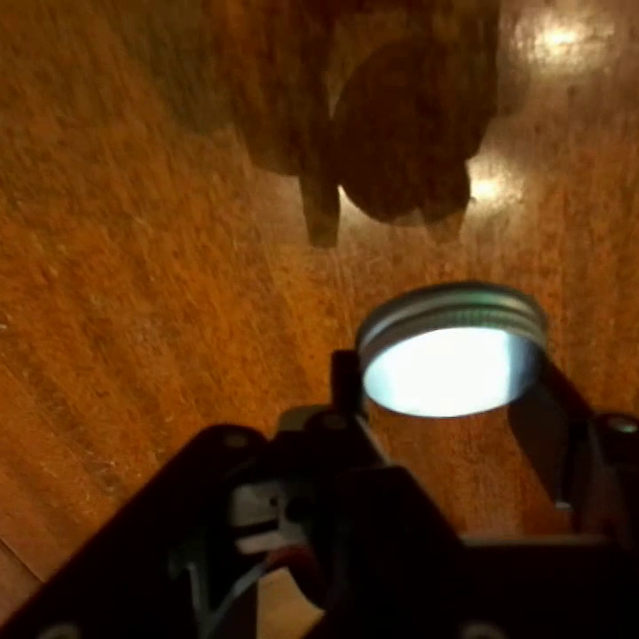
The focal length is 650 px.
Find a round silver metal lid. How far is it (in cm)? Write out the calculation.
Location: (452, 340)
Edge pixels: (361, 363), (546, 336)
Size in pixels = √((546 − 361)² + (363 − 336)²) = 187 px
Actual size ≈ 4.0 cm
Distance = focal length × actual size / size in pixels = 650 × 4.0 / 187 = 13.9 cm
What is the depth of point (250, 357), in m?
0.22
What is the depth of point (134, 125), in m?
0.17
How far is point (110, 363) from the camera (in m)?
0.22
